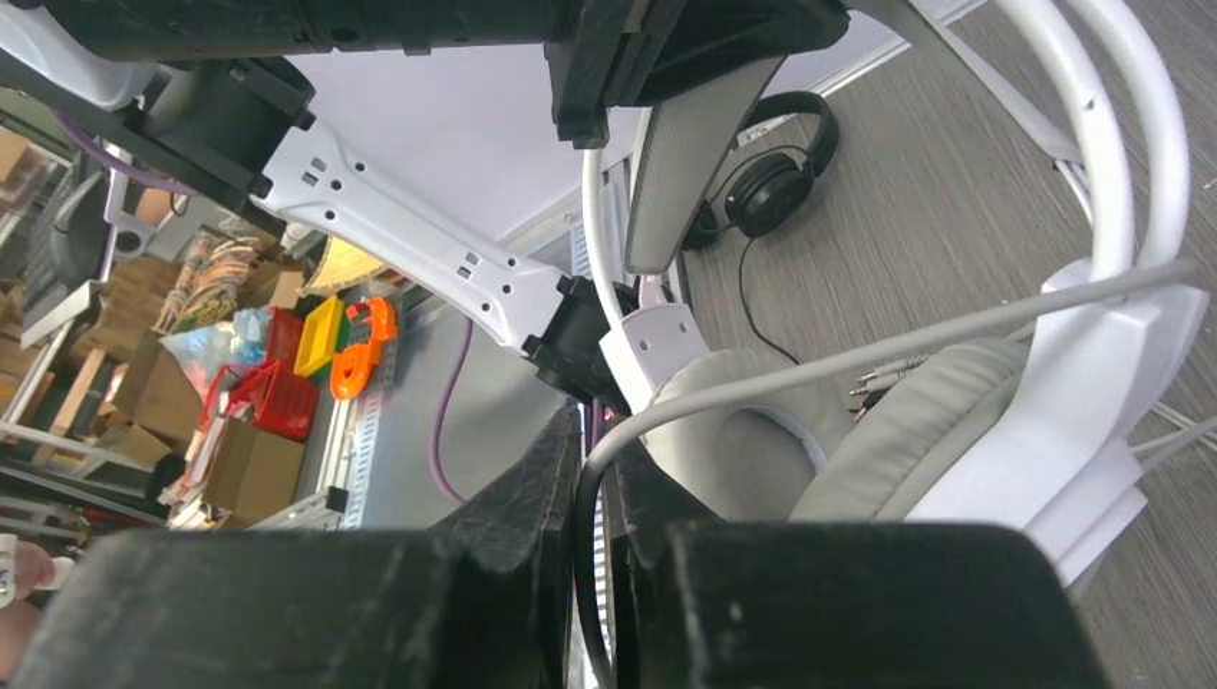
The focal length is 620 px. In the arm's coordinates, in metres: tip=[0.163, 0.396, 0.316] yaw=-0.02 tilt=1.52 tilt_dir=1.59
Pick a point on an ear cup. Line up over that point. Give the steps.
Ear cup: at (940, 409)
Going straight down, the gripper lands at: (908, 637)
Error right in the picture ≈ 0.070 m
Error up in the picture ≈ 0.010 m
Picture right, in the arm's axes = (cos(yaw), sin(yaw)) = (cos(-0.02), sin(-0.02)) = (1.000, -0.020)
Picture up, in the arm's axes = (-sin(yaw), cos(yaw)) = (0.020, 1.000)
Move = error right × picture right + error up × picture up = 0.070 × (1.000, -0.020) + 0.010 × (0.020, 1.000) = (0.070, 0.009) m
Goal = tip + move = (0.163, 0.396) + (0.070, 0.009) = (0.233, 0.405) m
Distance to move = √(0.070² + 0.009²) = 0.071 m
Lined up before moving (within 0.02 m)? 0.071 ≥ 0.02, so no
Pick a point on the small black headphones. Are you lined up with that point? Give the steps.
Small black headphones: at (771, 190)
Going straight down, the gripper lands at: (908, 637)
Error right in the picture ≈ 0.002 m
Error up in the picture ≈ 0.312 m
Picture right, in the arm's axes = (cos(yaw), sin(yaw)) = (cos(-0.02), sin(-0.02)) = (1.000, -0.020)
Picture up, in the arm's axes = (-sin(yaw), cos(yaw)) = (0.020, 1.000)
Move = error right × picture right + error up × picture up = 0.002 × (1.000, -0.020) + 0.312 × (0.020, 1.000) = (0.008, 0.312) m
Goal = tip + move = (0.163, 0.396) + (0.008, 0.312) = (0.171, 0.708) m
Distance to move = √(0.008² + 0.312²) = 0.312 m
Lined up (within 0.02 m)? 0.312 ≥ 0.02, so no
